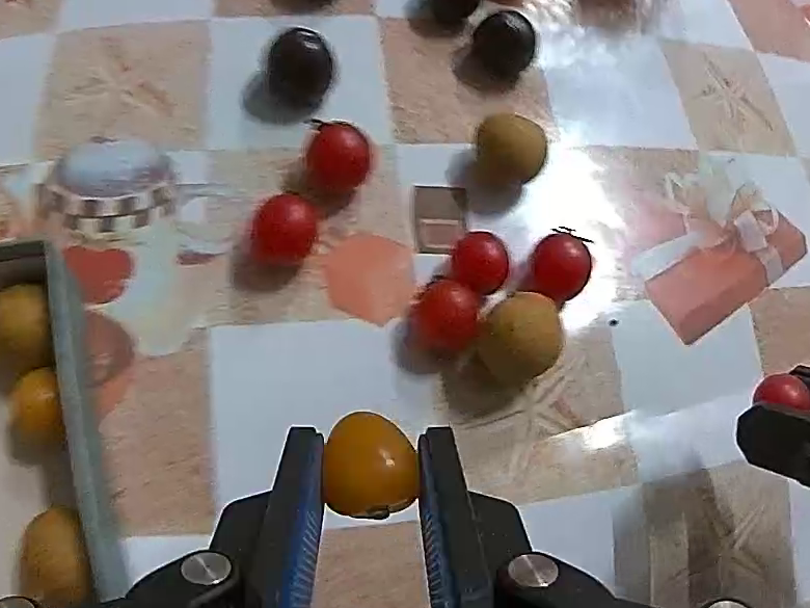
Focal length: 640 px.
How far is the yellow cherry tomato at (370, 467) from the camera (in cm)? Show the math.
Actual span ≈ 2.1 cm
Edge pixels: (370, 412), (370, 520)
Apparent span = 520 − 412 = 108 px
Distance = focal length × actual span / apparent span = 640 × 2.1 / 108 = 12.4 cm
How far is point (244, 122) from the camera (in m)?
0.22
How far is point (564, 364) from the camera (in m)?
0.20
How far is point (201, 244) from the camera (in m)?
0.20
